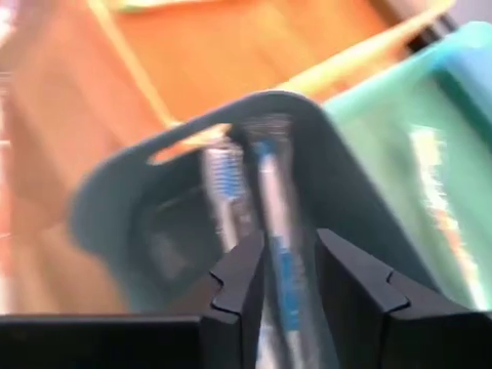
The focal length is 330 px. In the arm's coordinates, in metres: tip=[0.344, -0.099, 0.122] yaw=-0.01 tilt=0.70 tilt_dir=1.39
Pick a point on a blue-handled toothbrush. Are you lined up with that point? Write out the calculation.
Blue-handled toothbrush: pixel (282, 257)
Spot straight below the gripper: (251, 269)
Offset right in the picture ≈ 0.014 m
Offset up in the picture ≈ 0.004 m
Picture right, in the arm's axes = (cos(yaw), sin(yaw)) = (cos(-0.01), sin(-0.01)) = (1.000, -0.010)
Picture up, in the arm's axes = (-sin(yaw), cos(yaw)) = (0.010, 1.000)
Move = offset right × picture right + offset up × picture up = 0.014 × (1.000, -0.010) + 0.004 × (0.010, 1.000) = (0.014, 0.004) m
Target = tip + move = (0.344, -0.099) + (0.014, 0.004) = (0.358, -0.095) m
Distance to move = √(0.014² + 0.004²) = 0.015 m
Lined up (within 0.02 m)? 0.015 < 0.02, so yes
